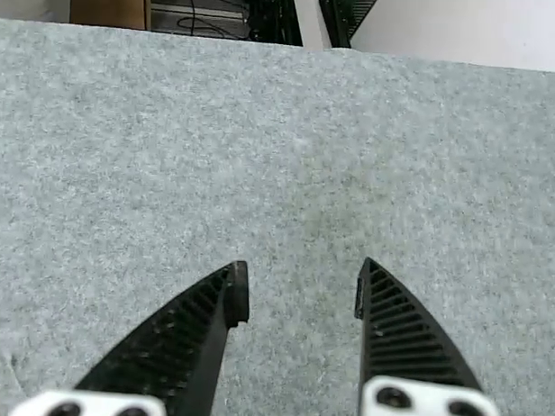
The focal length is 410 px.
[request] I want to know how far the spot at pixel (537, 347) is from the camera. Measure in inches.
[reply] ~14.1 in
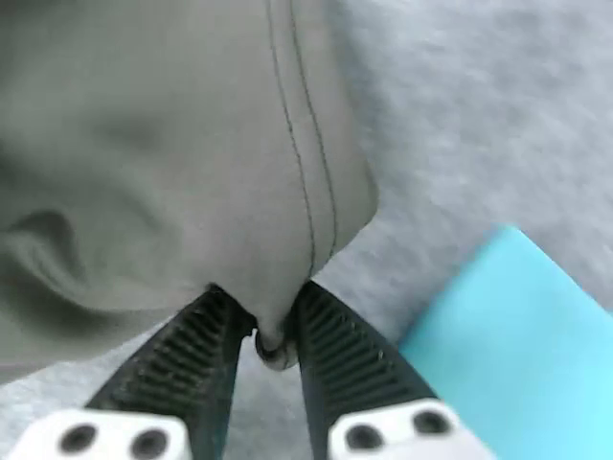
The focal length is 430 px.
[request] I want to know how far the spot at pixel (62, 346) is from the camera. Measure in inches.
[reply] ~6.0 in
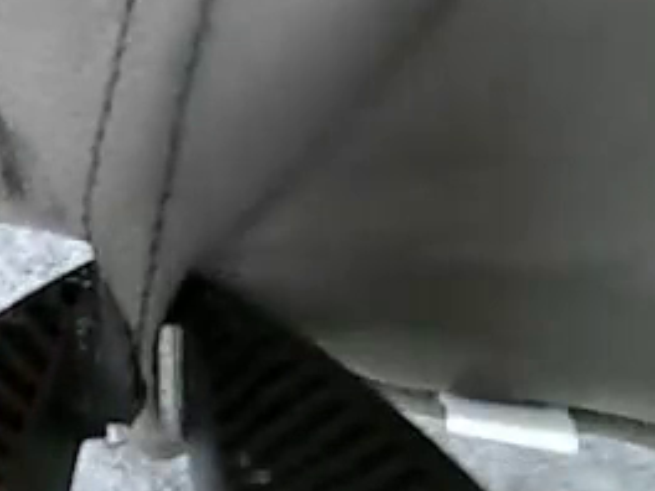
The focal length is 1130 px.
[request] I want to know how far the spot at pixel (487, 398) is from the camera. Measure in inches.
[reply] ~6.3 in
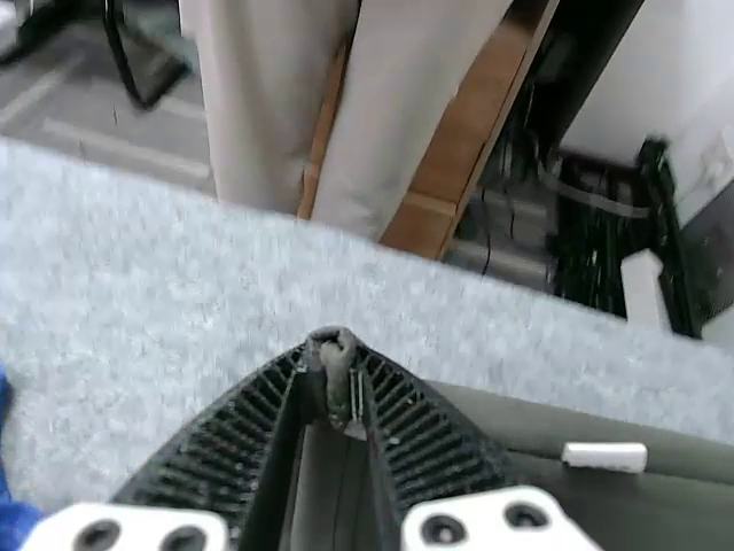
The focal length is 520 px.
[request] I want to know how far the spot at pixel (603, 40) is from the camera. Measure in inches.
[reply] ~42.4 in
